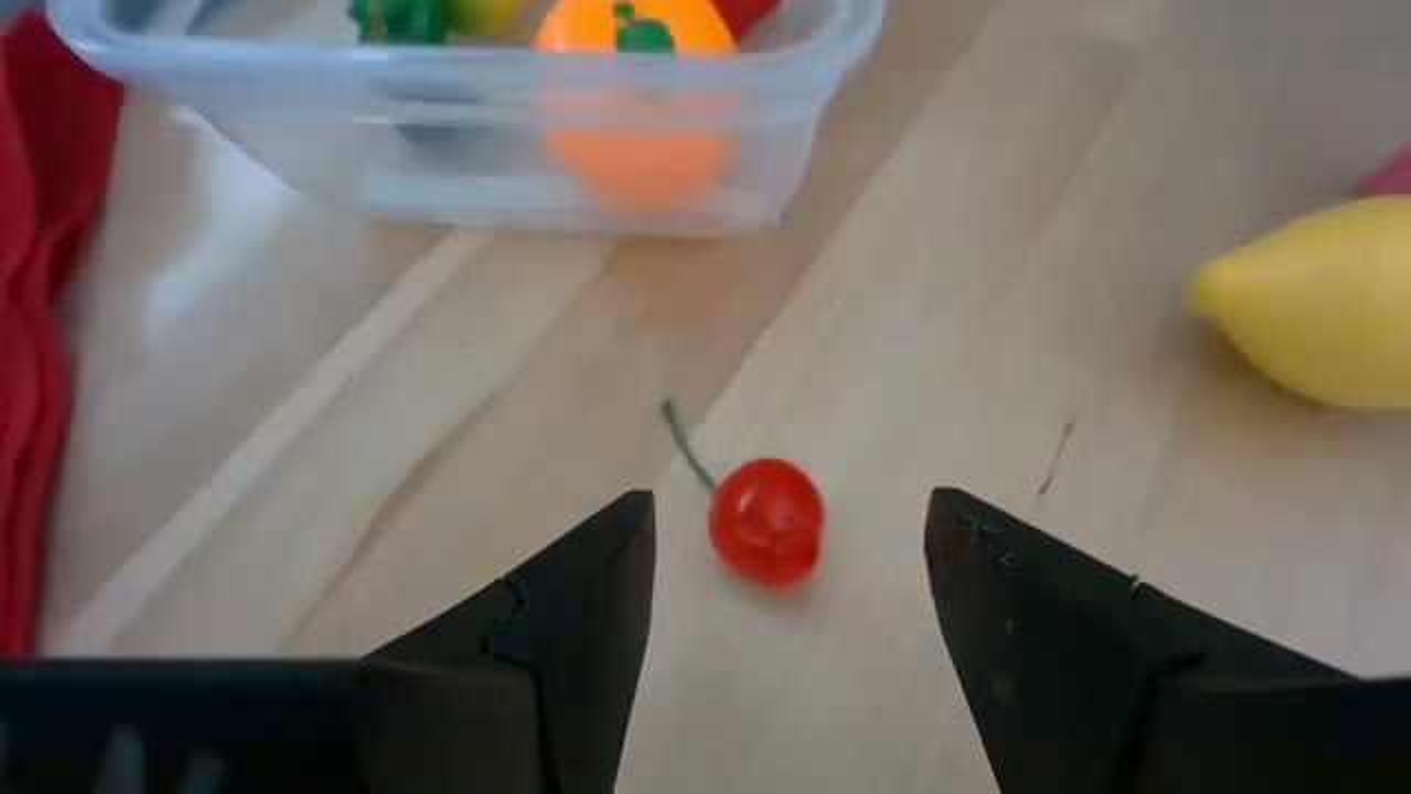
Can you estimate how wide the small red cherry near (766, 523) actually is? 22 millimeters
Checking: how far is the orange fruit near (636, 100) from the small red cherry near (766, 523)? 81 millimeters
